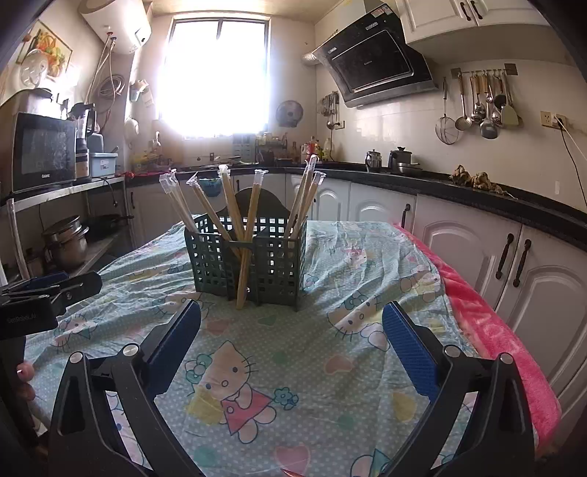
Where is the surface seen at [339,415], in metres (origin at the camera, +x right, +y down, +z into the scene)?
(0.043, 0.154, 0.152)

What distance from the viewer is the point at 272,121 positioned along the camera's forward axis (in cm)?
204.5

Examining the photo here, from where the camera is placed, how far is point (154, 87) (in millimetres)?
1486

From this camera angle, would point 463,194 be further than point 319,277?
Yes

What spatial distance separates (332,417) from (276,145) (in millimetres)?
2204

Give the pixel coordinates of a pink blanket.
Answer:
[495,330]

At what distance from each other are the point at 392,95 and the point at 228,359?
161.7cm

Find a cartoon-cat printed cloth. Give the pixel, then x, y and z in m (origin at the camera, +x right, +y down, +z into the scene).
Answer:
(330, 367), at (0.042, 0.134, 0.210)

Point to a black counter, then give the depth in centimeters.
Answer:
[475, 194], 44.0 centimeters

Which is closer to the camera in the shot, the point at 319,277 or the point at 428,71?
the point at 319,277

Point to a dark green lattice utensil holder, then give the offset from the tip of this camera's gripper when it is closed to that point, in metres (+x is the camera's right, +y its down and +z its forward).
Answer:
(274, 257), offset (-0.023, -0.015, 0.168)

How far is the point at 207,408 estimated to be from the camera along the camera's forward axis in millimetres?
154

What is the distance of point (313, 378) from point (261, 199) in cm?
26.4

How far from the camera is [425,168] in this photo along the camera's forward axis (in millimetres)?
1125

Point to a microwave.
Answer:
[43,153]

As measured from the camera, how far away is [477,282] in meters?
0.477

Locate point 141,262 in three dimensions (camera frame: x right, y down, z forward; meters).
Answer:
(-0.337, 0.047, 0.425)

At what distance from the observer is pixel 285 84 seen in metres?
1.966

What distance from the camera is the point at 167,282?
1.204 ft

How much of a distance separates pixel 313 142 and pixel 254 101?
0.787m

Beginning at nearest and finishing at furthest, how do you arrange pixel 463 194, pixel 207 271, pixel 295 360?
pixel 295 360 < pixel 207 271 < pixel 463 194

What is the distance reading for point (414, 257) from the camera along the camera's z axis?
45.5 cm
